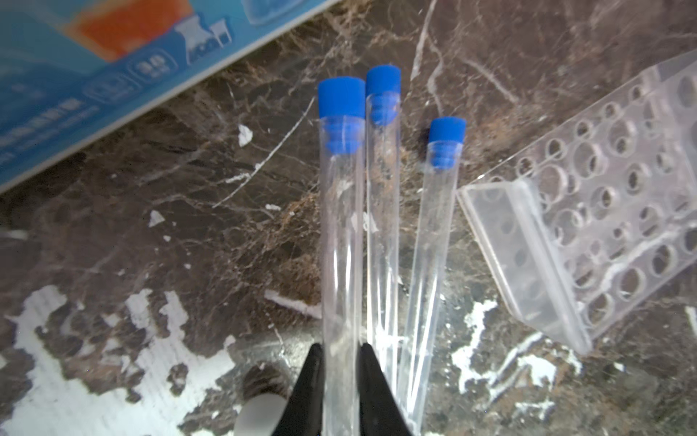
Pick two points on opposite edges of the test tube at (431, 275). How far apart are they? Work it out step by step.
Actual span ≈ 1.7 cm
Endpoints: (412, 272), (443, 277)
Span in the image = √((443 − 412)² + (277 − 272)²) = 31 px
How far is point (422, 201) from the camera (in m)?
0.123
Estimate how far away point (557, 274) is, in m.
0.098
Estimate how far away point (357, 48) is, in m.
0.115
